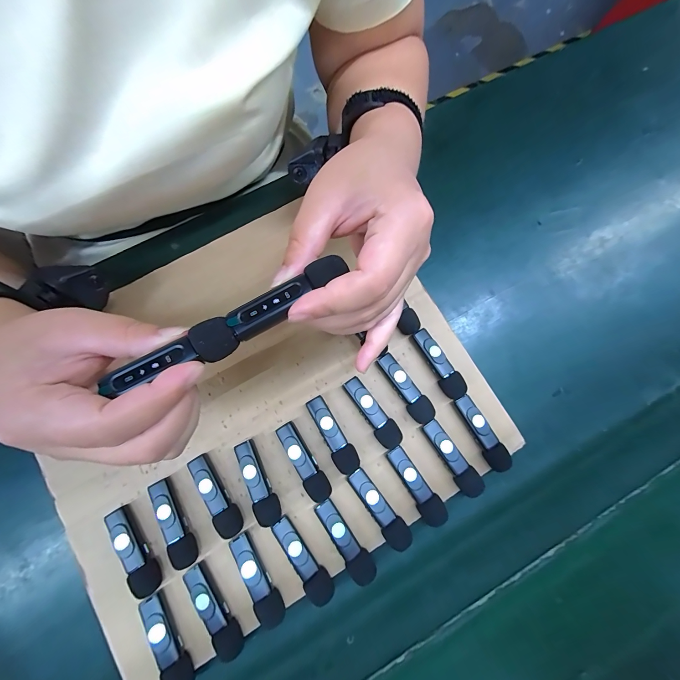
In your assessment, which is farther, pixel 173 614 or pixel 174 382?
pixel 173 614

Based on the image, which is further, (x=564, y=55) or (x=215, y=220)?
(x=564, y=55)

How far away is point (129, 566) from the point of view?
8.89 inches

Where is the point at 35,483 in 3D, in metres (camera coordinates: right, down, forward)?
(-0.243, 0.115, 0.248)

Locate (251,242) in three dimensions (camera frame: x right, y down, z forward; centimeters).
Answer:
(-8.5, -9.3, 29.9)

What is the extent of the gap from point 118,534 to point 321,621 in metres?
0.16

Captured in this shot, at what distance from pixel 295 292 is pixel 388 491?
0.19 meters

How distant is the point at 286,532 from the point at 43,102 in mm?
298

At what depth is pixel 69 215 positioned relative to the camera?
203 mm

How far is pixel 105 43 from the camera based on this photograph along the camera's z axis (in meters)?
0.15

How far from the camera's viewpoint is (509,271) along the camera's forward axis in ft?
1.00

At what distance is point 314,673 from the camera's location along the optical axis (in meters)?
0.23

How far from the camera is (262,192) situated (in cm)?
30.9

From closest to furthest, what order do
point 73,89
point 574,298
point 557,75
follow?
point 73,89
point 574,298
point 557,75

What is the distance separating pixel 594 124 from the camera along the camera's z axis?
1.071 feet

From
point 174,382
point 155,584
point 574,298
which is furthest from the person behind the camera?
point 574,298

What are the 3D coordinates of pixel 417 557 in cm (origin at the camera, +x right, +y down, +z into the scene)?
(6.2, 17.4, 24.9)

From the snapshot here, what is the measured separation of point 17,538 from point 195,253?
0.876 feet

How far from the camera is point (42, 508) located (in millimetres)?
245

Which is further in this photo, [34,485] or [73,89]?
[34,485]

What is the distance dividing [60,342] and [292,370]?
6.17 inches

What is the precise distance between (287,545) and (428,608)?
0.12 m

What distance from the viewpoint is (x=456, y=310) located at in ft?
0.95
